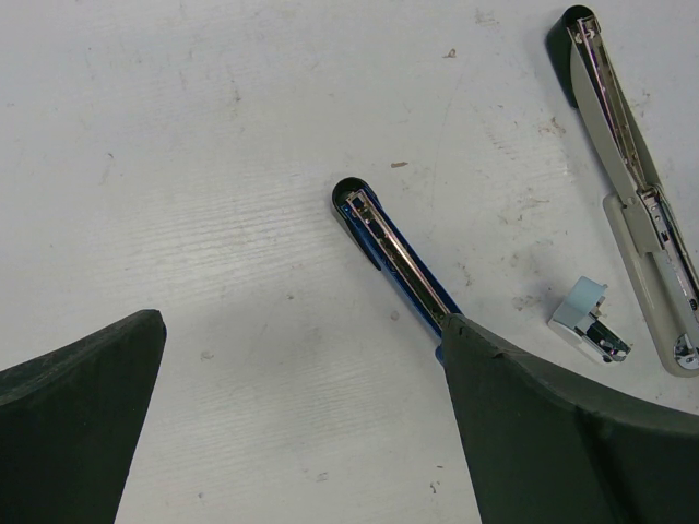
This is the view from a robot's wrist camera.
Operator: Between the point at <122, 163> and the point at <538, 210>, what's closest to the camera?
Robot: the point at <122, 163>
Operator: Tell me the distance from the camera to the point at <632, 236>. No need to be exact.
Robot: about 370 mm
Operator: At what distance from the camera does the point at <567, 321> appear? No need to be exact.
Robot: about 340 mm
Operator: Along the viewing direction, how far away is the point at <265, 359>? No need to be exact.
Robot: about 332 mm
